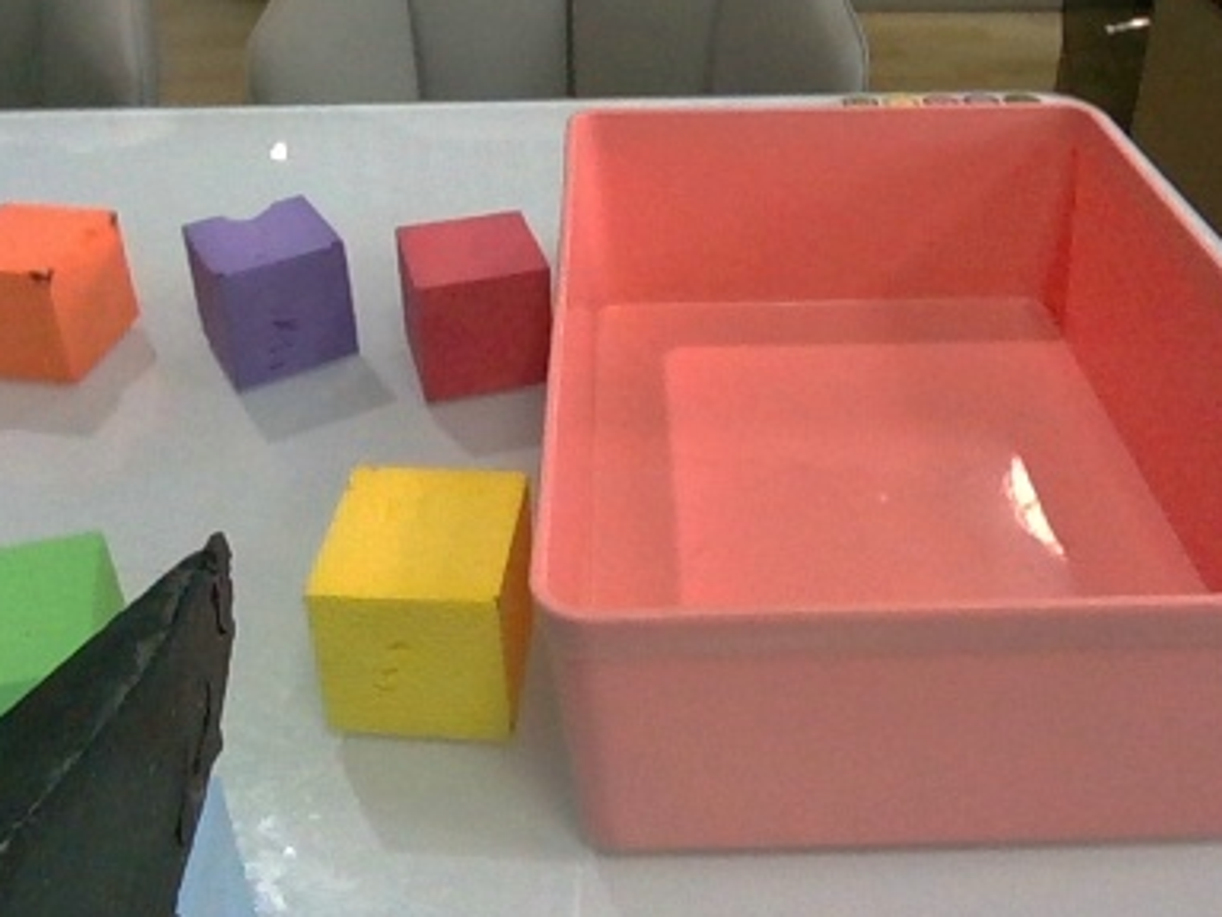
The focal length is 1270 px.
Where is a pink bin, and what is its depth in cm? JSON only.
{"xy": [943, 456], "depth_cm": 53.2}
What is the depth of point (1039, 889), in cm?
36.4
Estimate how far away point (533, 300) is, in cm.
55.6
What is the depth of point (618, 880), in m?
0.370
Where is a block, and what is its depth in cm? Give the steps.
Position in the image: (421, 577)
Endpoints: (418, 469), (418, 733)
Size in the image = 733 − 469 = 264 px
Real size ≈ 8.4 cm
Distance = focal length × real size ÷ size in the image = 1270 × 8.4 ÷ 264 = 40.4 cm
